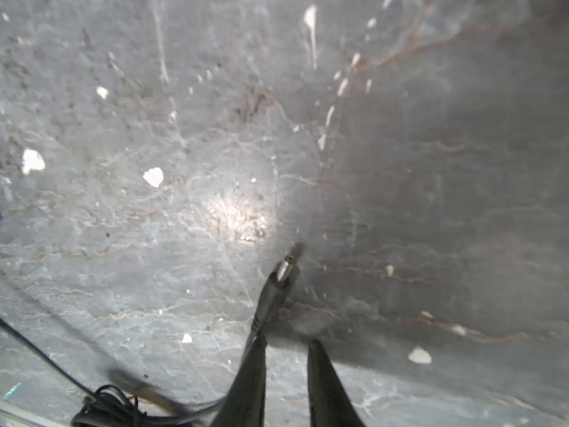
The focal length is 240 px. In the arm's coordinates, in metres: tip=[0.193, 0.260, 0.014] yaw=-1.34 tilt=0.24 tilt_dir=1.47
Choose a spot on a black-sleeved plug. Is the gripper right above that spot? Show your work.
Black-sleeved plug: pixel (279, 285)
Where the gripper would land: (288, 341)
Error right in the image ≈ -0.003 m
Error up in the image ≈ 0.027 m
Image right, in the arm's axes = (cos(yaw), sin(yaw)) = (cos(-1.34), sin(-1.34)) = (0.229, -0.973)
Image up, in the arm's axes = (-sin(yaw), cos(yaw)) = (0.973, 0.229)
Move = error right · image right + error up · image up = -0.003 · (0.229, -0.973) + 0.027 · (0.973, 0.229) = (0.026, 0.009) m
Target = tip + move = (0.193, 0.260) + (0.026, 0.009) = (0.219, 0.269) m
Length of the move = √(0.026² + 0.009²) = 0.028 m
Lined up (within 0.02 m)? 0.028 ≥ 0.02, so no
